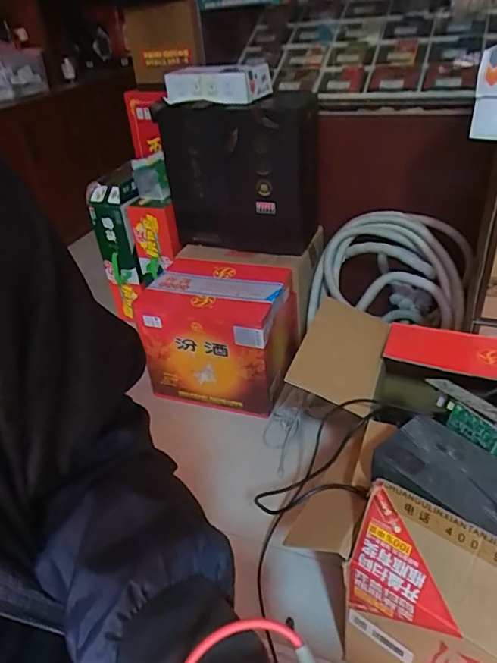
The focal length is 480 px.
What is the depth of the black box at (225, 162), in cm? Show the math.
Edge pixels: (151, 116), (318, 116)
Physical span ≈ 41.3 cm
Span in the image = 318 - 151 = 167 px
Depth = focal length * physical span / span in the image = 480 * 41.3 / 167 = 118.7 cm
